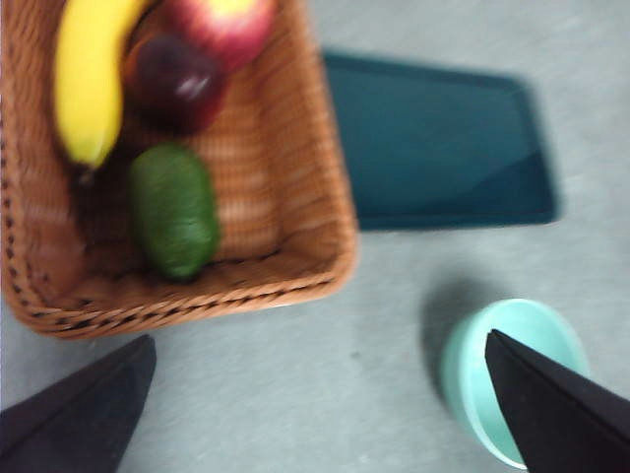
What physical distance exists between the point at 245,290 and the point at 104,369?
16.1 centimetres

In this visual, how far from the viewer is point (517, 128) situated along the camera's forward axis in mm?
461

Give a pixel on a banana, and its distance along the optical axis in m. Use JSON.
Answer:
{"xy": [87, 74], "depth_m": 0.267}

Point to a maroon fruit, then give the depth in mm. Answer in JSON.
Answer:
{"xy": [178, 80], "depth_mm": 268}

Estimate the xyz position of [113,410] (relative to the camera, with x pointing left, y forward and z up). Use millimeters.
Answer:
(47, 101, -39)

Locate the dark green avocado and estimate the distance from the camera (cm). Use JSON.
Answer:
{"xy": [176, 209], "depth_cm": 26.5}

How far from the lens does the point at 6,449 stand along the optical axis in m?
0.07

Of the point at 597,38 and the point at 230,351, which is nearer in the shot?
the point at 230,351

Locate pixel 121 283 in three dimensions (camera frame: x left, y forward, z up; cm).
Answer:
(12.3, 27.5, -2.9)

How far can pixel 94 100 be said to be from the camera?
0.27m

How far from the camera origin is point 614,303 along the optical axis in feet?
1.52

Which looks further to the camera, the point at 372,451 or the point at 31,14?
the point at 372,451

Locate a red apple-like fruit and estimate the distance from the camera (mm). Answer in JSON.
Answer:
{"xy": [220, 21], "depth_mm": 284}

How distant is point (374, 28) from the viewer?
1.395 feet

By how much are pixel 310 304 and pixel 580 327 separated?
280mm

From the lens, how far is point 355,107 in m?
0.39

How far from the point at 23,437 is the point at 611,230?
549mm

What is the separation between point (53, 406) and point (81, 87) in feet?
0.77

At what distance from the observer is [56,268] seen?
25.3cm

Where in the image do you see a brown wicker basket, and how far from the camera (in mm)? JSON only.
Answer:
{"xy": [333, 221], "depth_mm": 295}

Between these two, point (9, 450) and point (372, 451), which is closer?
point (9, 450)

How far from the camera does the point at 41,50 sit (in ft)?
0.90
